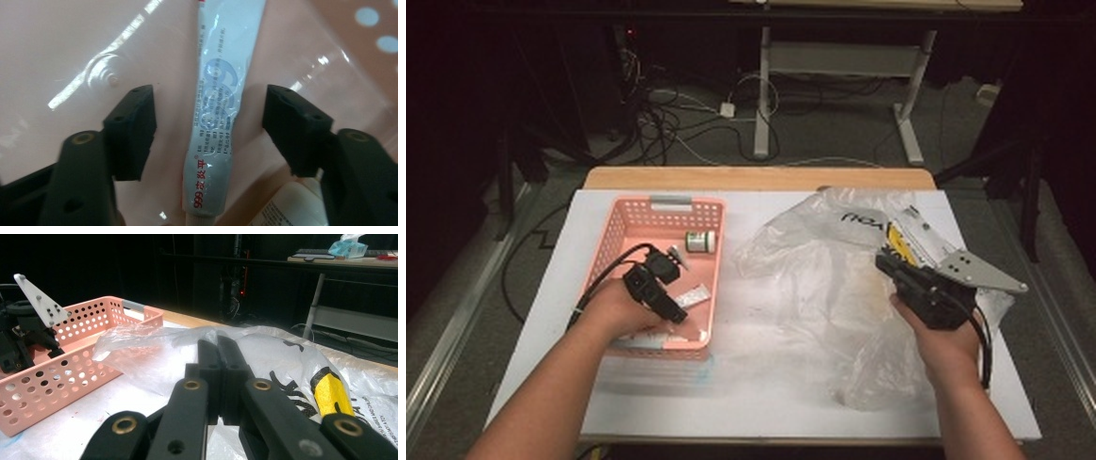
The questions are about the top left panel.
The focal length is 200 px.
The ointment tube at (220, 108) has a depth from the camera of 9.2 centimetres.
The Euclidean distance from point (165, 37) to point (114, 103) measures 4.3 centimetres.
Looking at point (311, 108) and point (165, 37), the camera sits closer to point (311, 108).
The distance between the lens and point (239, 43) is 9.2 centimetres.
